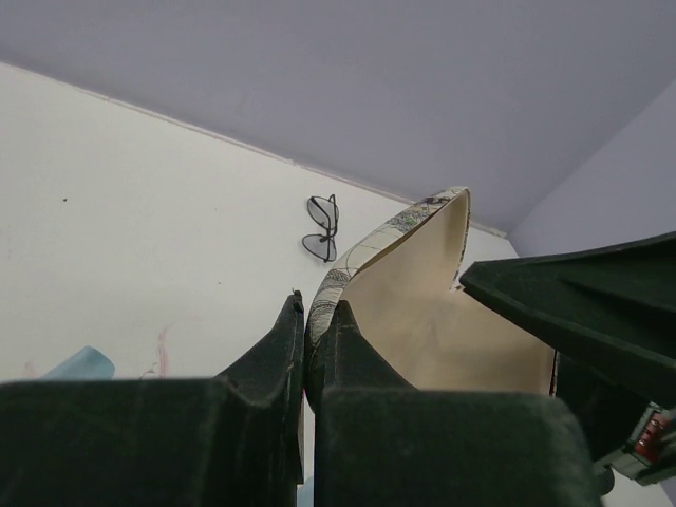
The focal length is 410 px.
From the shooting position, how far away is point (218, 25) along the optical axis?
521 mm

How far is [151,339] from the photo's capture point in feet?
1.183

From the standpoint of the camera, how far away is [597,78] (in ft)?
2.267

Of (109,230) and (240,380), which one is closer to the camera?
(240,380)

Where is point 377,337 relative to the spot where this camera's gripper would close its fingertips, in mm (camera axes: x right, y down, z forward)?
(22, 16, 31)

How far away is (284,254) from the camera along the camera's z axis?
20.58 inches

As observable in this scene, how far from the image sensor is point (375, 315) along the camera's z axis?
0.576 feet

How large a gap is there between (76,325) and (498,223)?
2.803 ft

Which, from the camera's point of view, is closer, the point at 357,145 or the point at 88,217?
the point at 88,217

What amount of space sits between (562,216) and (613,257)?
811mm

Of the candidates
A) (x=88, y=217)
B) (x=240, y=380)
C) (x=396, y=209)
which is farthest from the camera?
(x=396, y=209)

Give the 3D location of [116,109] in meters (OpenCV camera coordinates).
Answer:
(-0.298, -0.198, 0.544)

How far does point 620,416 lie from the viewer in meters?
0.192

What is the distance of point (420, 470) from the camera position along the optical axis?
3.0cm

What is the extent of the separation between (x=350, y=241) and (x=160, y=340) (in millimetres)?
320

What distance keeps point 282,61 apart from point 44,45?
0.291m

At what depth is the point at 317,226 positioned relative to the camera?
1.960 ft

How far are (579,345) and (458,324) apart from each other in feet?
0.240

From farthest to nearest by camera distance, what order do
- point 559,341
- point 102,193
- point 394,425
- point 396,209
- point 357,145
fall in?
point 396,209
point 357,145
point 102,193
point 559,341
point 394,425

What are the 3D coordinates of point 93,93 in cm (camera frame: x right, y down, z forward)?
(-32.7, -21.9, 54.2)

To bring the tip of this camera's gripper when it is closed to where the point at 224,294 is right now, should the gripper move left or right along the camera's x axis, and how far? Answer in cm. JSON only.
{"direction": "left", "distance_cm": 11.6}

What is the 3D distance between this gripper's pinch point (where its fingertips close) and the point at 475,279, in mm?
61

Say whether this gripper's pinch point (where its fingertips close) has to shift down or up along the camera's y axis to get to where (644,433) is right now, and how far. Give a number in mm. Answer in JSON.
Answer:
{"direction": "down", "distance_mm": 52}

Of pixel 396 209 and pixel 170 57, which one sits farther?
pixel 396 209

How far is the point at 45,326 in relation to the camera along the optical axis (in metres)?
0.323

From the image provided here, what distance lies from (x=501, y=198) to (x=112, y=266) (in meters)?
0.758

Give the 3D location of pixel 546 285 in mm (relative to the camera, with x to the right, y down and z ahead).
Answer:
(77, 10, 154)
